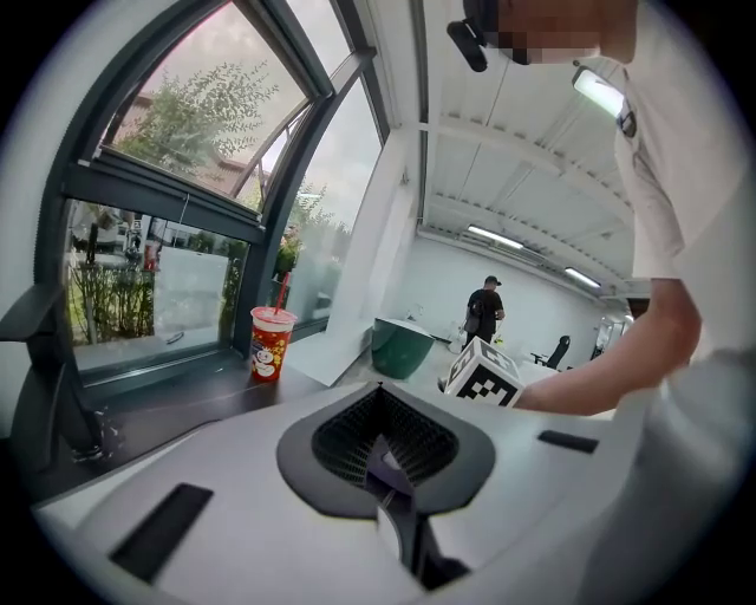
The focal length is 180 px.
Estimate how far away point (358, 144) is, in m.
1.29
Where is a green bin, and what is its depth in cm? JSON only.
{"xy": [401, 346], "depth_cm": 190.6}
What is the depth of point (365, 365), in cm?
214.4
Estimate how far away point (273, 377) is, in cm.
32.2
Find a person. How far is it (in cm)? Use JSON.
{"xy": [483, 312], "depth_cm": 232.3}
